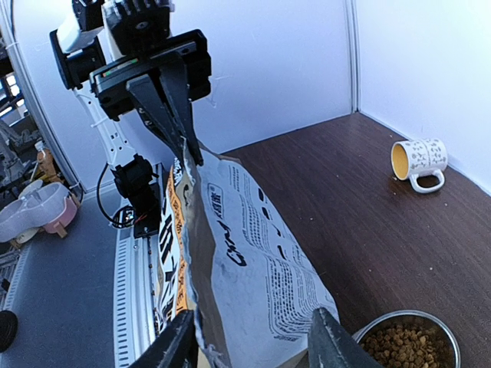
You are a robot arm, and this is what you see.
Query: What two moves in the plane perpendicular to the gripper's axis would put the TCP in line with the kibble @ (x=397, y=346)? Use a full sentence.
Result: The sideways and vertical offset from the gripper's axis to the kibble @ (x=397, y=346) is 17.4 centimetres right and 18.4 centimetres down.
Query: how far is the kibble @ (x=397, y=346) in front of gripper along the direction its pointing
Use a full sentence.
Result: Only counting the approach direction, the kibble @ (x=397, y=346) is forward of the fingertip plane by 7.1 centimetres.
